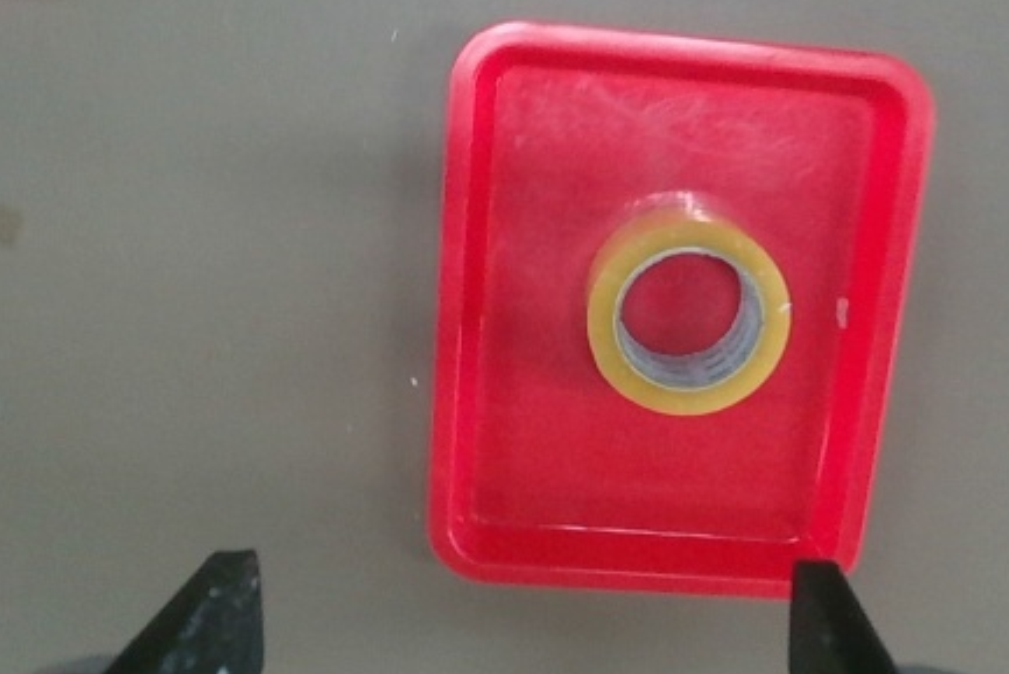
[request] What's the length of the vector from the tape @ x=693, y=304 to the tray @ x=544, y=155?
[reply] In the real scene, the tape and the tray are separated by 12.7 cm, point to point.
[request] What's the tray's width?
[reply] Width-wise, the tray comes in at 27.0 cm.
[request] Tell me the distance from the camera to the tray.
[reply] Along the camera's viewing axis, the tray is 52.2 cm out.
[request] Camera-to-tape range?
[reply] The estimated depth of the tape from the camera is 54.6 cm.
